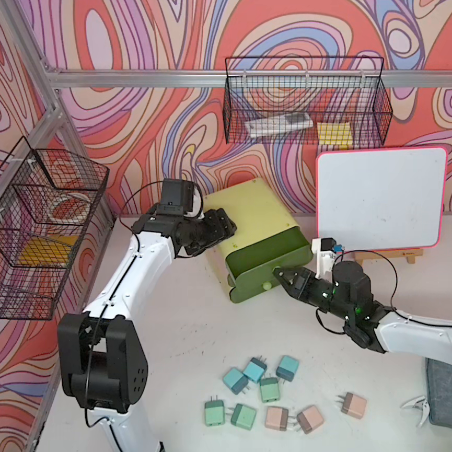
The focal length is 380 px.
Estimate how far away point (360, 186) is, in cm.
99.9
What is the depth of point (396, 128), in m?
1.026
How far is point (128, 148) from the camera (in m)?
1.075
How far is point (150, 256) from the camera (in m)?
0.581
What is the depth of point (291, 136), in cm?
107.2
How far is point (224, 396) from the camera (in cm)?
86.9
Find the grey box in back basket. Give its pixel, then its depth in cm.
(273, 125), 90.1 cm
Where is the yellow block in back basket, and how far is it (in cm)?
(344, 140), 84.7 cm
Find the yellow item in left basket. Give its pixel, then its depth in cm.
(55, 250), 72.4 cm
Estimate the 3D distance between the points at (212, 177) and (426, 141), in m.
0.623
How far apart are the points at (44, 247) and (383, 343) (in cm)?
64.5
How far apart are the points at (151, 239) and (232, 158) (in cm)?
56.1
